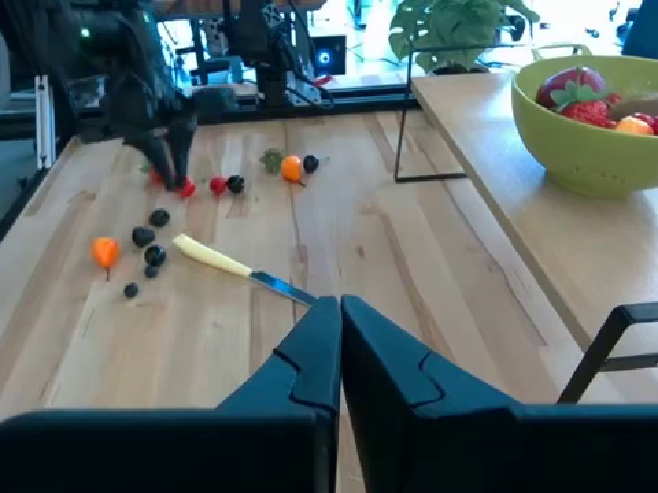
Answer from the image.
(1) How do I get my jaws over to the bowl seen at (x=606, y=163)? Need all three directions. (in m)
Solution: right: 0.184 m, up: 0.005 m and forward: 0.190 m
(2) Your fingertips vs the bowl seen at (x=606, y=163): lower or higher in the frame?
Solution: lower
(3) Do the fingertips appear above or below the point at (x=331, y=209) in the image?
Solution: below
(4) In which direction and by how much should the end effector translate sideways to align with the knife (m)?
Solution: left: 0.137 m
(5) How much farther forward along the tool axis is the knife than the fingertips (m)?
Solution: about 0.381 m
